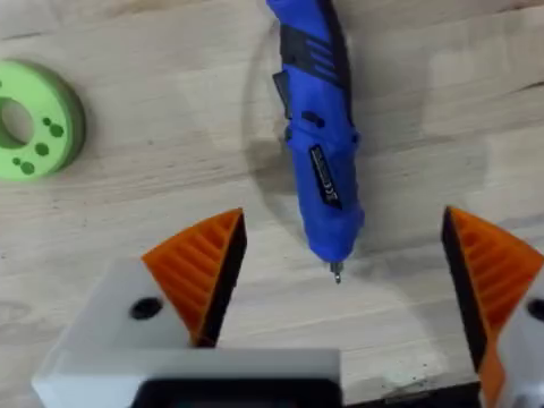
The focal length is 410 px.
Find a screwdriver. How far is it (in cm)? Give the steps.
Pixel: (312, 79)
Edge pixels: (287, 143), (357, 133)
Size in the image = sqrt((357 - 287)**2 + (143 - 133)**2) = 71 px
Actual size ~ 5.1 cm
Distance = focal length * actual size / size in the image = 410 * 5.1 / 71 = 29.5 cm
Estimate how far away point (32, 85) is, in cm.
29.7
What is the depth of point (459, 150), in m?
0.344
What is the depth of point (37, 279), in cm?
35.9
